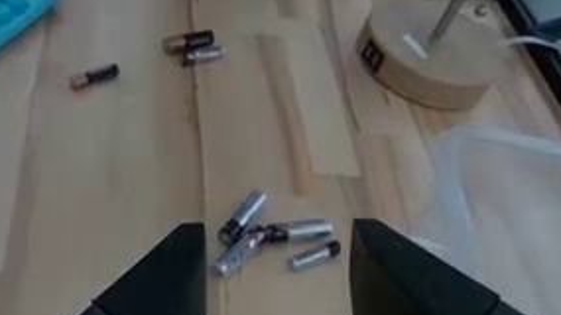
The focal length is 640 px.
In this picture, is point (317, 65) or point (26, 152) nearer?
point (26, 152)

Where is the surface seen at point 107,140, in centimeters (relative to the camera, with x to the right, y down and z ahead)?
(-13.6, -1.3, 49.1)

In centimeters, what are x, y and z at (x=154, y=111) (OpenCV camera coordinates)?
(-10.6, -3.9, 52.7)

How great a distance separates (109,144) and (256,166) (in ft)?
0.390

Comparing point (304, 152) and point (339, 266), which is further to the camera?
point (304, 152)

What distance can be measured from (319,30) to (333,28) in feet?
0.054

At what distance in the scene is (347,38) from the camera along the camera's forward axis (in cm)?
67.4

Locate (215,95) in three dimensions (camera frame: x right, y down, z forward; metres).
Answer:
(-0.058, -0.054, 0.560)

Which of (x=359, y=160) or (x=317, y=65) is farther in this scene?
(x=317, y=65)

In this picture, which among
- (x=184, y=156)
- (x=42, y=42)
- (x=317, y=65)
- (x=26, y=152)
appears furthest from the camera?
(x=317, y=65)

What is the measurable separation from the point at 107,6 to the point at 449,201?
38.9 centimetres

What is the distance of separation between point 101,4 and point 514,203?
41.6cm

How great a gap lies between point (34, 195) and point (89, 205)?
3.9cm

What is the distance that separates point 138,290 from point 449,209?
298 millimetres

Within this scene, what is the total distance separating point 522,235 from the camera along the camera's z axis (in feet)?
1.830

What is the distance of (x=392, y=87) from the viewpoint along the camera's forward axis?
632mm

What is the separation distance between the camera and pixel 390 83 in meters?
0.632

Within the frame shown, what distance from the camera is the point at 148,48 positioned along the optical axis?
1.892ft

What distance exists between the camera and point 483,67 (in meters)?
0.646

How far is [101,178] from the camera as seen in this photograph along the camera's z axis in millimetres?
467

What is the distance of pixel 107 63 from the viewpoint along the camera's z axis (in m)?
0.547

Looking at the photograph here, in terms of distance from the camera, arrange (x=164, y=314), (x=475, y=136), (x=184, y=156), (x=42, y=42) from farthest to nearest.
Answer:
(x=42, y=42) > (x=184, y=156) > (x=475, y=136) > (x=164, y=314)

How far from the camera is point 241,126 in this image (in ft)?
1.786
